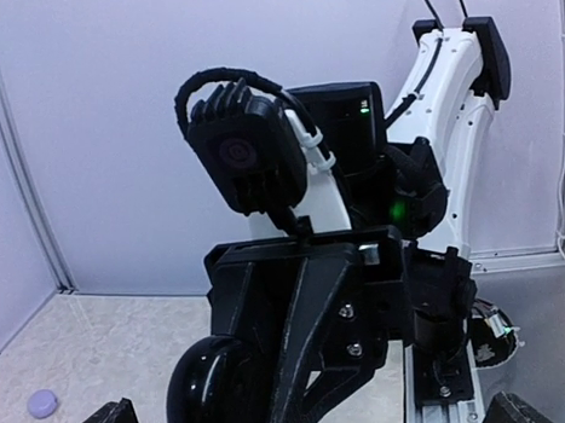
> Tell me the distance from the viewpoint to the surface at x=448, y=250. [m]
Relative to the camera, the surface at x=448, y=250 sits at a depth of 0.422m.
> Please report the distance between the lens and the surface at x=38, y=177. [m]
In this image, the depth of the surface at x=38, y=177 is roughly 0.798m.
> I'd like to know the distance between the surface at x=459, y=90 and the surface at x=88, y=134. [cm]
A straight line from the surface at x=459, y=90 to the surface at x=88, y=134 would be 63.5cm long.
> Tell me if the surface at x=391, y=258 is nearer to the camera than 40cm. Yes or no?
yes
